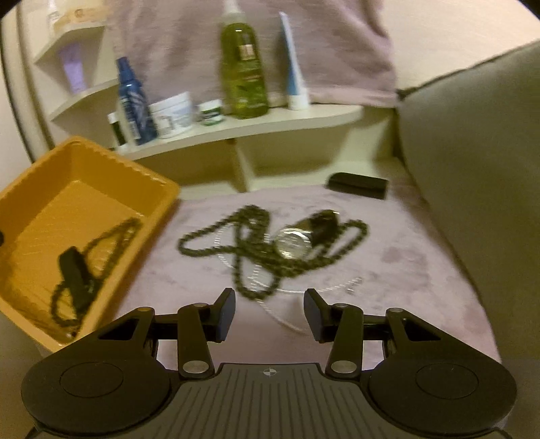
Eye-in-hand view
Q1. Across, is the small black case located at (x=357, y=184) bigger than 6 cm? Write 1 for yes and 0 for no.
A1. 0

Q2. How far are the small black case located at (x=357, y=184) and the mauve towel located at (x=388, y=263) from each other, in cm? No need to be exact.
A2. 12 cm

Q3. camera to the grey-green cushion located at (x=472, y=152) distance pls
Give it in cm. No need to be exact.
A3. 15 cm

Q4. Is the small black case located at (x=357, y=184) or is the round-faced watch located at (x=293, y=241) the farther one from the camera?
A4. The small black case

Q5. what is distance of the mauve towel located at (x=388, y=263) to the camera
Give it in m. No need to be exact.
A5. 0.20 m

